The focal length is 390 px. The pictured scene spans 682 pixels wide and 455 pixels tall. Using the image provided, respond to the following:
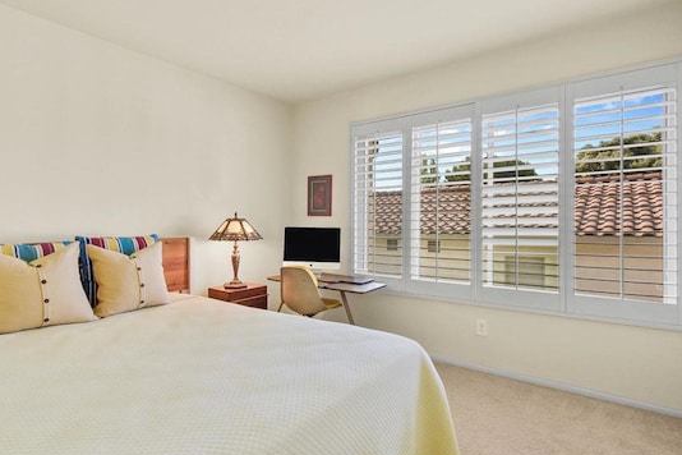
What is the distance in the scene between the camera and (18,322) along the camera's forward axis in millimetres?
2010

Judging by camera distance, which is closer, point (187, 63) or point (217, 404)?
point (217, 404)

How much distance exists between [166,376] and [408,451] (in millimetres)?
1014

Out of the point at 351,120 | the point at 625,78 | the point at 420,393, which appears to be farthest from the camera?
the point at 351,120

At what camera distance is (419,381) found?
1.79 metres

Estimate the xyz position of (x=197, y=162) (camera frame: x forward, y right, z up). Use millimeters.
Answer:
(3415, -1269, 576)

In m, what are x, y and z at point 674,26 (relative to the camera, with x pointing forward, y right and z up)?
(2.27, 2.04, 1.23)

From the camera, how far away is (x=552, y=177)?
2.70 meters

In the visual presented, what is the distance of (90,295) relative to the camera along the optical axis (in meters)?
2.47

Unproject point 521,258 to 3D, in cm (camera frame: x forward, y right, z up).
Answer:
(285, 134, -23)

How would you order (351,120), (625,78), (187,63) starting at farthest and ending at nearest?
(351,120) > (187,63) > (625,78)

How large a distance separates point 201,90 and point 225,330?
7.63ft

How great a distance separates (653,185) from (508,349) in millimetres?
1475

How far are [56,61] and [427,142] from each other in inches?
110

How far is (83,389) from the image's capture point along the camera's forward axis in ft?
4.48

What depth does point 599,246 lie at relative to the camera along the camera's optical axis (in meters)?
2.53

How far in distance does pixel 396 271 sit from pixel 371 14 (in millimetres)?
2110

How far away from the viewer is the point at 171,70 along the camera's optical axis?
3.20 m

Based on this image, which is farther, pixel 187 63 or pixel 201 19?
pixel 187 63

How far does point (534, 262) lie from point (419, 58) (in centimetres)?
182

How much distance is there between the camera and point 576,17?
7.93ft

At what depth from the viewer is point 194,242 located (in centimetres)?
338

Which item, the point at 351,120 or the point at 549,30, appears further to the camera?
the point at 351,120
